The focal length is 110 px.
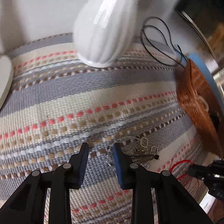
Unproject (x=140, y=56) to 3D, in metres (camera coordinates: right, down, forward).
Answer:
(0.072, -0.137, 0.229)

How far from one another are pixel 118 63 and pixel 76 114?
0.13m

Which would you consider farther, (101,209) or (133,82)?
(133,82)

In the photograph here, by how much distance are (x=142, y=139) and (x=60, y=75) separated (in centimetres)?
16.2

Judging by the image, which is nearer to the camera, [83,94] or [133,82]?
[83,94]

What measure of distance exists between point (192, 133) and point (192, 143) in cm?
2.8

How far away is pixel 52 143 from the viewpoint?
11.4 cm

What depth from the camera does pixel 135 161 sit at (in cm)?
13.6

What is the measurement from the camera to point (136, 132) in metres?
0.16

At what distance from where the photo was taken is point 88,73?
163mm

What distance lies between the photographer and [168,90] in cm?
22.0

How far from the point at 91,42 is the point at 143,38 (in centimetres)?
24.4

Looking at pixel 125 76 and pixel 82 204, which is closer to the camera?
pixel 82 204

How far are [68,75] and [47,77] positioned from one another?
0.03 metres

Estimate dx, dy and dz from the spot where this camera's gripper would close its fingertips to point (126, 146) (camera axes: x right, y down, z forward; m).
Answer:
(0.033, 0.006, 0.016)

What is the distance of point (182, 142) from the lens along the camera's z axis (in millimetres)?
187

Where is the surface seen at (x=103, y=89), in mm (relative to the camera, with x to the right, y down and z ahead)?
(-13, -34, 162)

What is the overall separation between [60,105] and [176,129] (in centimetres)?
21.8

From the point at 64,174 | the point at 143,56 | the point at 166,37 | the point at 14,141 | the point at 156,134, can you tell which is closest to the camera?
the point at 64,174

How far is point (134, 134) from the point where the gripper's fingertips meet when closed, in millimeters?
55

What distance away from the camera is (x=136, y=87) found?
18.6cm

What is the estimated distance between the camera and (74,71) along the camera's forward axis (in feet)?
0.51

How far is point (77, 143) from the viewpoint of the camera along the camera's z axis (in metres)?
0.12

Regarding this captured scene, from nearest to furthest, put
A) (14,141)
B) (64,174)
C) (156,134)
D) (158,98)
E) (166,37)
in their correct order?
1. (64,174)
2. (14,141)
3. (156,134)
4. (158,98)
5. (166,37)

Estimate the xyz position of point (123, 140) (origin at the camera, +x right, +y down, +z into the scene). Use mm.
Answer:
(17, 40, 146)

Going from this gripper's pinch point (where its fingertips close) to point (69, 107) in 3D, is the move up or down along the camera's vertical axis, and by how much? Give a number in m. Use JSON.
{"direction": "up", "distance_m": 0.048}

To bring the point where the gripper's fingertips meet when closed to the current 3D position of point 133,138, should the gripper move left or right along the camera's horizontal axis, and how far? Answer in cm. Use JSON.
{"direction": "right", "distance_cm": 4.4}
